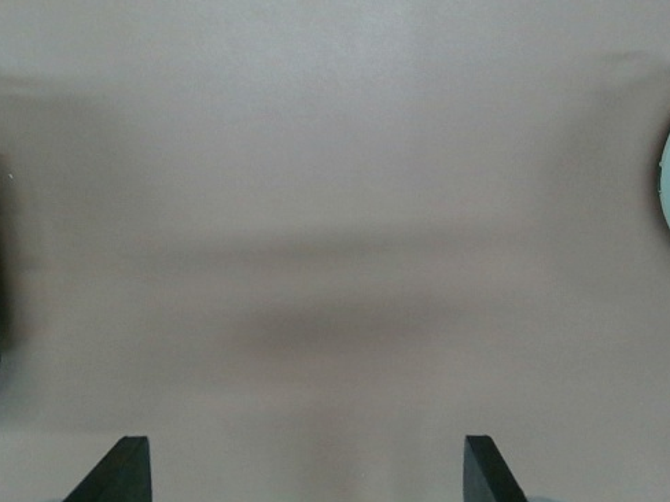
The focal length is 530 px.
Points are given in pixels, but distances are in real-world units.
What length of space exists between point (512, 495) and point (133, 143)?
547 millimetres

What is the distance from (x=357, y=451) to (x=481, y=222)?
1.047ft

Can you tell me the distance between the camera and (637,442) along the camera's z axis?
65.4 centimetres

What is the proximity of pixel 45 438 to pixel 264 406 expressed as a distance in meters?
0.276

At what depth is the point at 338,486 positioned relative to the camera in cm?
67.2

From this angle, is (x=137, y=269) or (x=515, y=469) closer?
(x=137, y=269)

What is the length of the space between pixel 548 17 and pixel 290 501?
63.9cm

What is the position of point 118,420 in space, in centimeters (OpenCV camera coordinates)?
(-26.5, 20.8, 65.3)

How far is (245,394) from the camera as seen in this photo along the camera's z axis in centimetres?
64.2

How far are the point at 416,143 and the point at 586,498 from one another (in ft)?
1.658

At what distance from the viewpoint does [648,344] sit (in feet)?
2.040

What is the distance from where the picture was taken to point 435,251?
0.596 metres

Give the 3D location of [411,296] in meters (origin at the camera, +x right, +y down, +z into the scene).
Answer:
(0.087, 0.053, 0.610)

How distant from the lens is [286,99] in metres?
0.556

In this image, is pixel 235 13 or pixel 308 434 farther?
pixel 308 434

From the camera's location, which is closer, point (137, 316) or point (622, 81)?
point (622, 81)

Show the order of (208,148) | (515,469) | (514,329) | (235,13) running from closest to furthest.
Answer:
(235,13)
(208,148)
(514,329)
(515,469)

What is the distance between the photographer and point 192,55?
547 mm

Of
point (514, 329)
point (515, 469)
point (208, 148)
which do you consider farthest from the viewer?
point (515, 469)

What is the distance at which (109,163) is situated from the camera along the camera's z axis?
22.65 inches

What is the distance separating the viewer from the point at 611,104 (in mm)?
555

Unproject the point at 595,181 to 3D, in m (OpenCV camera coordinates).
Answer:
(0.285, -0.076, 0.575)

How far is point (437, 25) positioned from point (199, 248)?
348 mm
